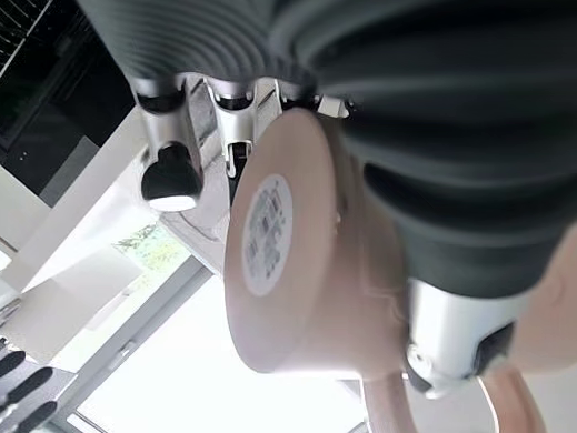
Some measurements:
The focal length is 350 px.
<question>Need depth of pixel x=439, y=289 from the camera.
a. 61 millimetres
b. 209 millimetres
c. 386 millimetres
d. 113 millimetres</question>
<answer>a</answer>
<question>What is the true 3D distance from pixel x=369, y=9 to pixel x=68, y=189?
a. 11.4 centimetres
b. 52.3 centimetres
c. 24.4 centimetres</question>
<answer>b</answer>
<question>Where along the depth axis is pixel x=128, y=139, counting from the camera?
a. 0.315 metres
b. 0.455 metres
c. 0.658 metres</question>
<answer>b</answer>
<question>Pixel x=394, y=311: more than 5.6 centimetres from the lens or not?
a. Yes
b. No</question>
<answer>a</answer>
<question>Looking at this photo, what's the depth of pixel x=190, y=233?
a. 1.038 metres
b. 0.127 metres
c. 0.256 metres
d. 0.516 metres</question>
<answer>a</answer>
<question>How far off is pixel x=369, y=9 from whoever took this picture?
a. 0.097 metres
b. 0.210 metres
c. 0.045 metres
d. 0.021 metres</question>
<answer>c</answer>
